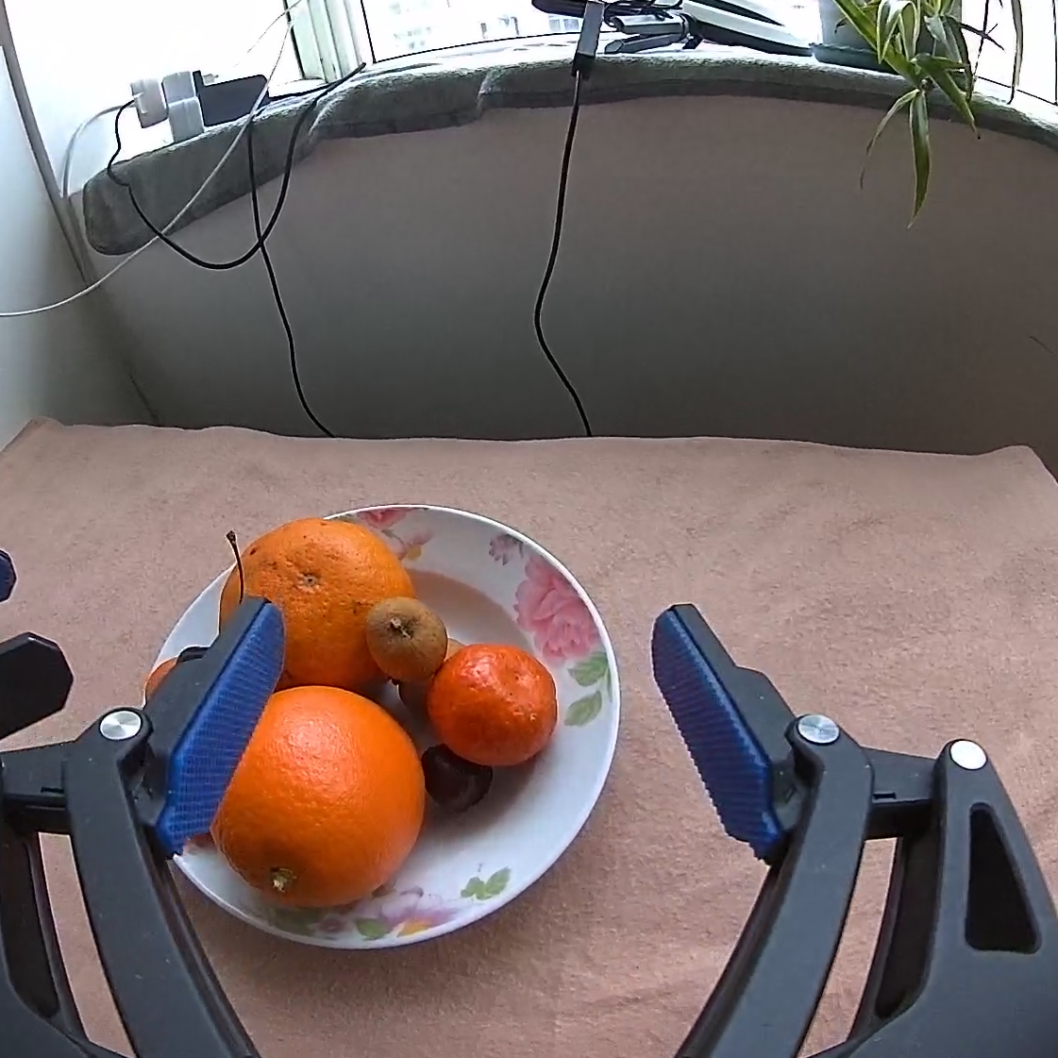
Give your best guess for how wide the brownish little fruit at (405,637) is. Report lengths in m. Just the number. 0.029
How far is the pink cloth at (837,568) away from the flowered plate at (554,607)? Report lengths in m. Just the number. 0.133
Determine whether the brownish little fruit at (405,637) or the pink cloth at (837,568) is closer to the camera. brownish little fruit
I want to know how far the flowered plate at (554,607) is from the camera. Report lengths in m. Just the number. 0.205
